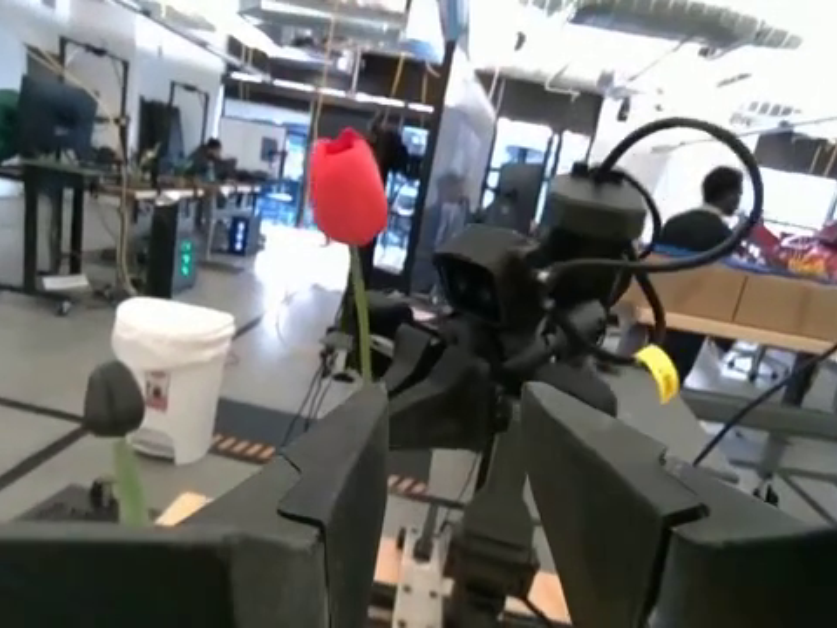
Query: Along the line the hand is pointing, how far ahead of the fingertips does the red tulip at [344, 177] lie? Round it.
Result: 14 cm
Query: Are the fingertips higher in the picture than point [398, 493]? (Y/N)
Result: Y
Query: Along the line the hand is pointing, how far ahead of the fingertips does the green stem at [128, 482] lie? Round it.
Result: 18 cm
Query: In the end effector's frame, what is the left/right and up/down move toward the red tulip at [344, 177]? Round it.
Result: left: 4 cm, up: 3 cm
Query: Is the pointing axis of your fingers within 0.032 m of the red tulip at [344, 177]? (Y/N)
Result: N
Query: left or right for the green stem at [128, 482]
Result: left
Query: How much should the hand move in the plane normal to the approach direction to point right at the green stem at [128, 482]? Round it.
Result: left: 17 cm, down: 15 cm
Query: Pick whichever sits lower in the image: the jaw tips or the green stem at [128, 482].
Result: the green stem at [128, 482]
